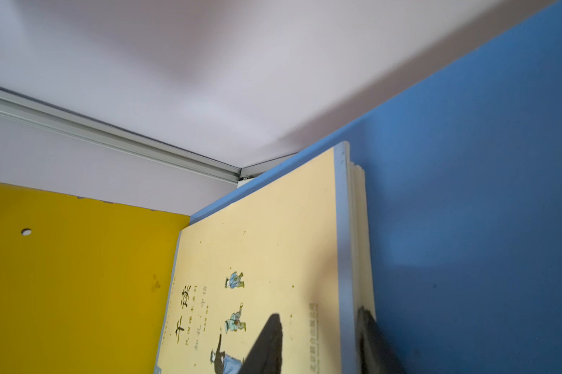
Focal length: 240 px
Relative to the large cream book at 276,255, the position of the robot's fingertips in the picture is lower.
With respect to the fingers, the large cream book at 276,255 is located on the left.
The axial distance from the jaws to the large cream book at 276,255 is 4cm.
